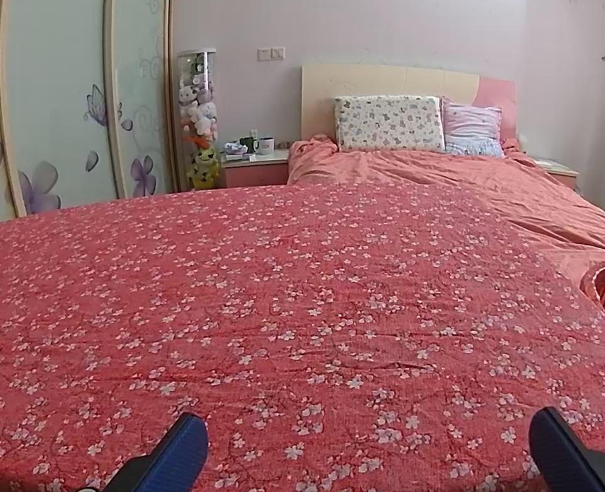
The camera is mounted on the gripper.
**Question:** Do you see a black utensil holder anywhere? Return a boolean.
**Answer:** False

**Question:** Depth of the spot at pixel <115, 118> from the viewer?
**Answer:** About 1.7 m

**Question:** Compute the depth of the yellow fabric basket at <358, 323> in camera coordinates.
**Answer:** No yellow fabric basket visible

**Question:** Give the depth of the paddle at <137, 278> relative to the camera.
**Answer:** Not in view

